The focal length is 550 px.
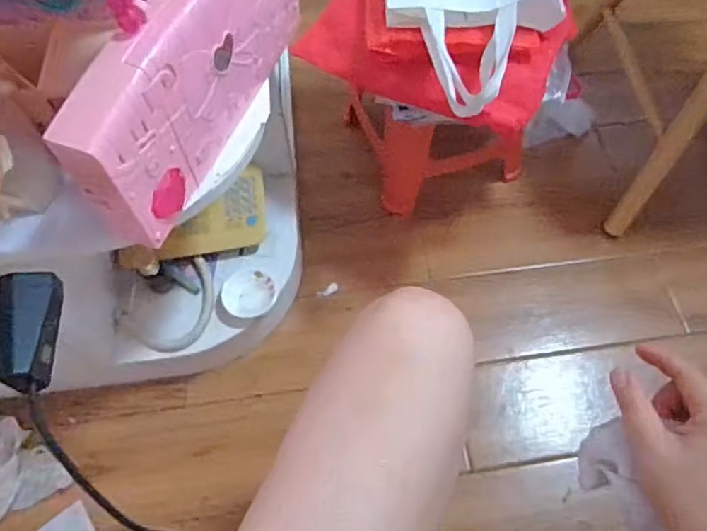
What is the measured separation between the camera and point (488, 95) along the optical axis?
565mm

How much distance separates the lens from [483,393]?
0.839m

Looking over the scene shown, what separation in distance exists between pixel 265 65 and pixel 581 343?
64.0 cm

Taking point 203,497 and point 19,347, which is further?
point 203,497

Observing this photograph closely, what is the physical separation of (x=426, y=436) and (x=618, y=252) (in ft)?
2.392

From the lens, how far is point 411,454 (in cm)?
37.6

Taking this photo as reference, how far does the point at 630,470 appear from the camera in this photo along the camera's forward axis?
0.364 m

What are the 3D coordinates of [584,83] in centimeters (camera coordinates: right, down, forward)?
(55.9, -44.2, 127.1)

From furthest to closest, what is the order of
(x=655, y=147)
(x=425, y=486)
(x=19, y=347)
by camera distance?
(x=655, y=147)
(x=425, y=486)
(x=19, y=347)

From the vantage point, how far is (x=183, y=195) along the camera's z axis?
521 millimetres

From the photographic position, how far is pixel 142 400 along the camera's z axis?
2.802 ft

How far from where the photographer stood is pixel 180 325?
2.655 ft

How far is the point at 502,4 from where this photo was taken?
617 mm

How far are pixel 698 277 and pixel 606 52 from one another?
58.4cm

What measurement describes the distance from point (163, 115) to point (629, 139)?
934 mm

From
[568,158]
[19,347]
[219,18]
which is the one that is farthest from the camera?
[568,158]

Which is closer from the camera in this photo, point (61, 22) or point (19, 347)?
point (19, 347)

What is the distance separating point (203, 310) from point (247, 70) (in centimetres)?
38.2

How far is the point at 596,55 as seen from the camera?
1.235 metres

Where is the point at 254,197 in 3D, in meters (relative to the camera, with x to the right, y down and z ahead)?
(-0.153, -0.110, 0.881)

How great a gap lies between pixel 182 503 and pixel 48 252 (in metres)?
0.404

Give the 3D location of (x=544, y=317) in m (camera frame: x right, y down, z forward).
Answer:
(0.318, 0.084, 0.904)

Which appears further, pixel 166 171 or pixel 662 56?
pixel 662 56
